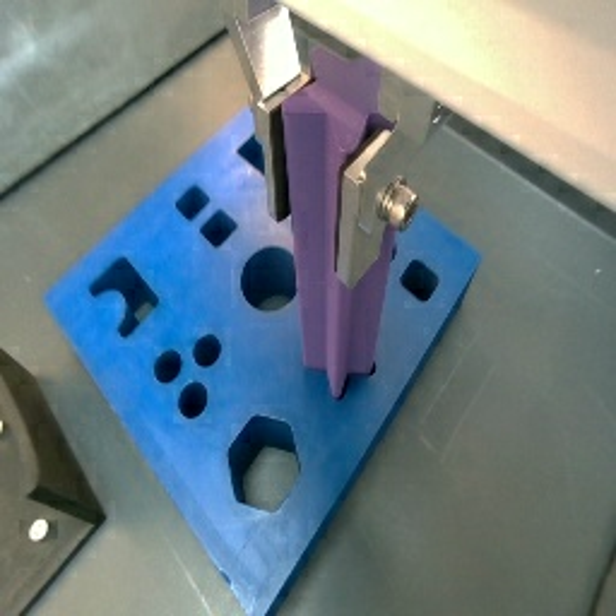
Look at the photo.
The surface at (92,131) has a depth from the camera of 0.416 metres.
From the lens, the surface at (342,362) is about 0.193 metres away.
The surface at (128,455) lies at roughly 0.270 metres from the camera.
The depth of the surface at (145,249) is 0.283 metres.
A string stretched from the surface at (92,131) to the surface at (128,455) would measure 0.292 metres.
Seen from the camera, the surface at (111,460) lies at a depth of 0.269 metres.
